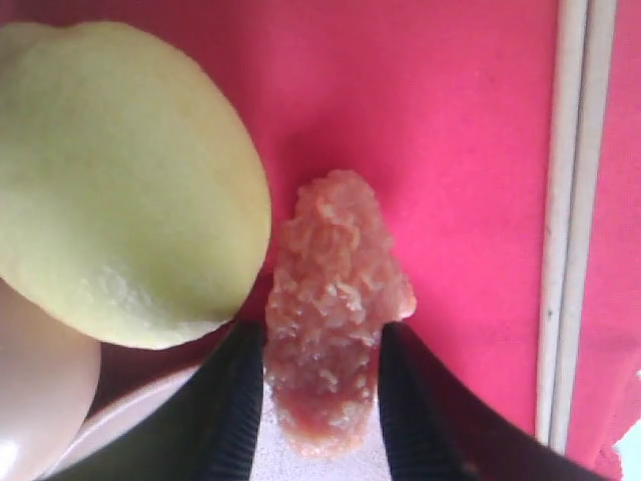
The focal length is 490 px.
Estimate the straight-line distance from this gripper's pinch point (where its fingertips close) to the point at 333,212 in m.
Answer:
0.036

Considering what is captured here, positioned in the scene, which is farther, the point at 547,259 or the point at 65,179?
the point at 547,259

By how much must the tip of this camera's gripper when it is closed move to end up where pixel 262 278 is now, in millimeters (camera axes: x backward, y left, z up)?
(-22, 17, 17)

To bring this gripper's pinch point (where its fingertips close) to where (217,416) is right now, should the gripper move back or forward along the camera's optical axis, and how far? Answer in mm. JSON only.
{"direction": "back", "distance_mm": 45}

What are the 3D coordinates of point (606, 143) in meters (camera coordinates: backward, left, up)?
(-0.157, -0.091, 0.024)

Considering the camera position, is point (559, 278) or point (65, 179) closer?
point (65, 179)

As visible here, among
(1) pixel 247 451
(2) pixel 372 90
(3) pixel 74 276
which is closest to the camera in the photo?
(1) pixel 247 451

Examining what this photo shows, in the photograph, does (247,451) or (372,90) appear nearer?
(247,451)

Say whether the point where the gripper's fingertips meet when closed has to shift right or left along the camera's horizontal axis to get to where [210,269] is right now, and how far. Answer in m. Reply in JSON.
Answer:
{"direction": "left", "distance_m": 0.022}

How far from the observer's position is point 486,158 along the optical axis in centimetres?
15.0

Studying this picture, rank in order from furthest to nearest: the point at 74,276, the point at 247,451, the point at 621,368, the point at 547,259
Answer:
the point at 621,368 > the point at 547,259 > the point at 74,276 > the point at 247,451

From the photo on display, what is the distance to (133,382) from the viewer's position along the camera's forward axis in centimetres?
14.3

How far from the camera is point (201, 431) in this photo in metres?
0.071

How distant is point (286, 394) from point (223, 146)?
0.046 meters

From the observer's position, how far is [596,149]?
0.155 m

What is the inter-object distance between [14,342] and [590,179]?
0.164m

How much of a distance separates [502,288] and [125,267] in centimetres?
12.5

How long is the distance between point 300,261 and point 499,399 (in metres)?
0.111

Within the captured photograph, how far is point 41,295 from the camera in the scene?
0.095 m

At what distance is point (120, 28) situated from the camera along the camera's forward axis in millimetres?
89

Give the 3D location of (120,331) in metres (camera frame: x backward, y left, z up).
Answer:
(-0.099, 0.039, -0.022)

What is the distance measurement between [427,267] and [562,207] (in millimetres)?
47

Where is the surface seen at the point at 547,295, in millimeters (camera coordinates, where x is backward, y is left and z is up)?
(-169, -78, -25)

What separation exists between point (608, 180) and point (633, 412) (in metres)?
0.110

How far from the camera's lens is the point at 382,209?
14.8 centimetres

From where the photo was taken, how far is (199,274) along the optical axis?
95mm

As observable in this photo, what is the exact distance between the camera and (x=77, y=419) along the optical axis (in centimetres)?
11.9
